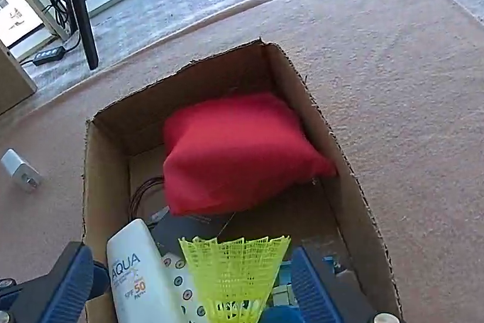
For it to be horizontally centred in the picture, the cardboard box at column 124, row 153 would have to travel to the right.
Horizontal move in the image needed to bring the cardboard box at column 124, row 153 to the red pouch: right.
the red pouch is the destination; in depth from the camera, the cardboard box at column 124, row 153 goes closer
